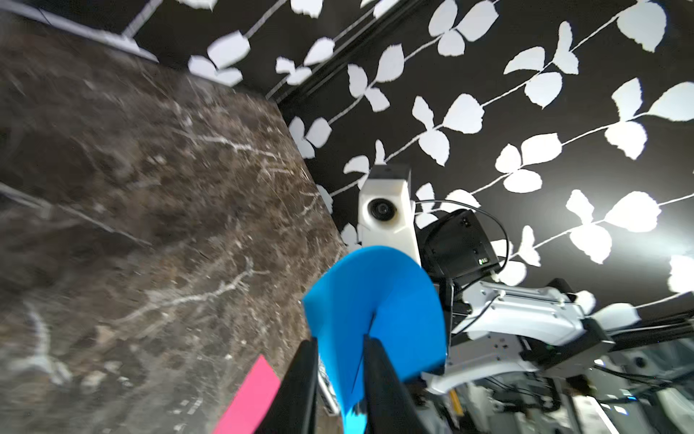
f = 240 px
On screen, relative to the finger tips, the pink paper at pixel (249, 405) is lower.
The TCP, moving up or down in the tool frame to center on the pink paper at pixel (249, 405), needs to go 270 mm down.
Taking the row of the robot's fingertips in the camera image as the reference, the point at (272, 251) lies above it.
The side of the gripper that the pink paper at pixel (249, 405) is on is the left.
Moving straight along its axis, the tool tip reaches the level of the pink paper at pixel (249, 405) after 114 mm.
